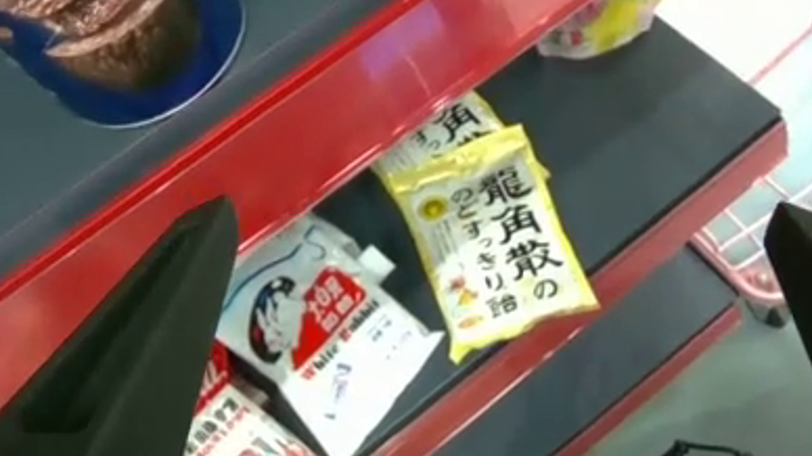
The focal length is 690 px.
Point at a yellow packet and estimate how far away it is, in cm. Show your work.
Position in the image: (478, 203)
Opposite edges: (424, 266), (555, 215)
Size in the image = √((555 − 424)² + (266 − 215)²) = 141 px
True size ≈ 12.4 cm
Distance from the camera = focal length × true size ÷ size in the image = 690 × 12.4 ÷ 141 = 60.7 cm
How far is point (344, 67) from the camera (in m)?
0.214
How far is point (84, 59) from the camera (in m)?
0.178
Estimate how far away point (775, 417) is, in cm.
102.3
